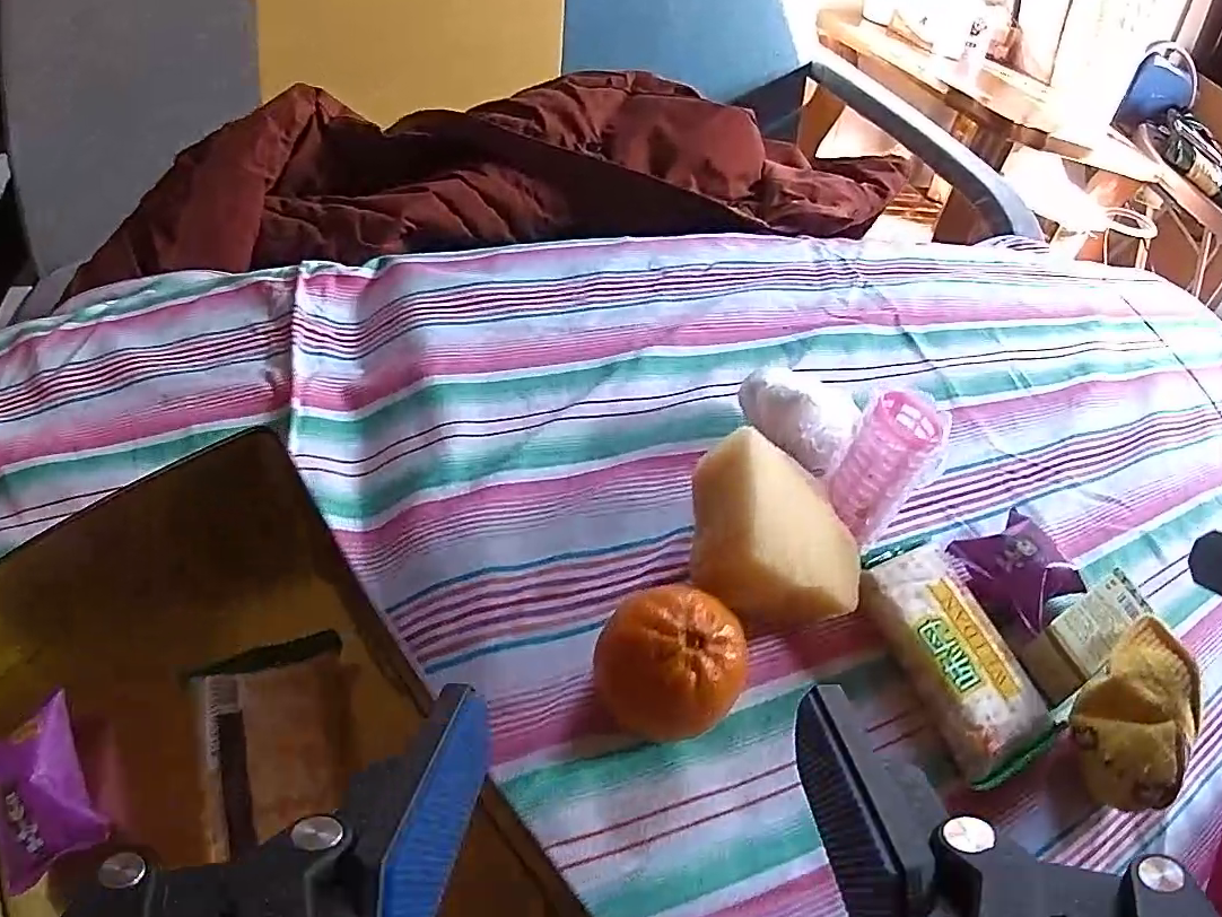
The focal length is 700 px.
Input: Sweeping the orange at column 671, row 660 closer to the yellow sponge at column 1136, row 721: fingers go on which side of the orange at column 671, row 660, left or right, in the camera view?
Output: left
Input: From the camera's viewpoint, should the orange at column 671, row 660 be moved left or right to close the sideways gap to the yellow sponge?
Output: right
